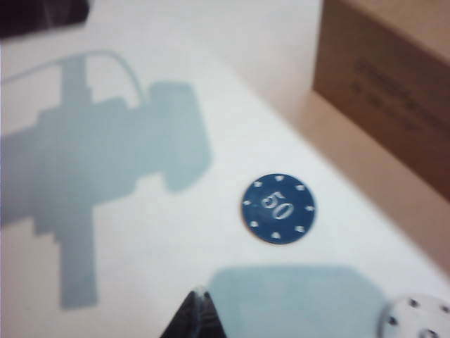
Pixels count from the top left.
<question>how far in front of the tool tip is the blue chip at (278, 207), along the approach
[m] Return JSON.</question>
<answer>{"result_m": 0.070}</answer>
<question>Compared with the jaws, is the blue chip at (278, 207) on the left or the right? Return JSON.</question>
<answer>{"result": "right"}</answer>
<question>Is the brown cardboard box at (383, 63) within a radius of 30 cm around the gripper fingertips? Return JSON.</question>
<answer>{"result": true}</answer>
